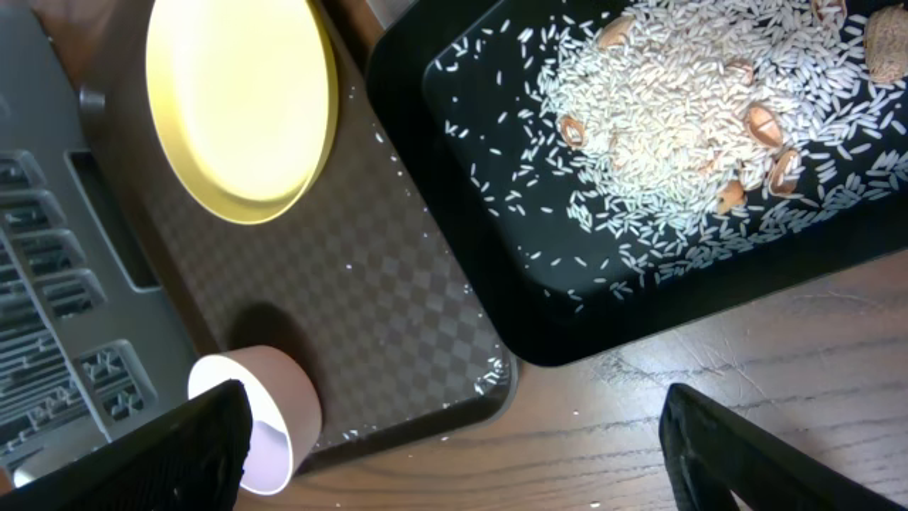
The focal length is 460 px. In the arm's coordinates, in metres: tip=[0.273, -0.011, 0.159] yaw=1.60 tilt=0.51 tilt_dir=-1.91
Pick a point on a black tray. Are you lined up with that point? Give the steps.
Black tray: pixel (554, 335)
Going straight down, the gripper lands at: (601, 249)
Error right in the picture ≈ -0.019 m
Error up in the picture ≈ -0.048 m
Picture right, in the arm's axes = (cos(yaw), sin(yaw)) = (cos(1.60), sin(1.60)) = (-0.029, 1.000)
Picture up, in the arm's axes = (-sin(yaw), cos(yaw)) = (-1.000, -0.029)
Move = error right · picture right + error up · picture up = -0.019 · (-0.029, 1.000) + (-0.048) · (-1.000, -0.029) = (0.049, -0.018) m
Goal = tip + move = (0.273, -0.011) + (0.049, -0.018) = (0.322, -0.029) m
Length of the move = √(0.049² + (-0.018)²) = 0.052 m
Lined up (within 0.02 m)? 0.052 ≥ 0.02, so no
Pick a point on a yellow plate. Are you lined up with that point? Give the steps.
Yellow plate: pixel (241, 75)
Going straight down, the gripper lands at: (601, 249)
Error right in the picture ≈ -0.254 m
Error up in the picture ≈ 0.099 m
Picture right, in the arm's axes = (cos(yaw), sin(yaw)) = (cos(1.60), sin(1.60)) = (-0.029, 1.000)
Picture up, in the arm's axes = (-sin(yaw), cos(yaw)) = (-1.000, -0.029)
Move = error right · picture right + error up · picture up = -0.254 · (-0.029, 1.000) + 0.099 · (-1.000, -0.029) = (-0.092, -0.257) m
Goal = tip + move = (0.273, -0.011) + (-0.092, -0.257) = (0.181, -0.268) m
Length of the move = √((-0.092)² + (-0.257)²) = 0.273 m
Lined up (within 0.02 m)? 0.273 ≥ 0.02, so no
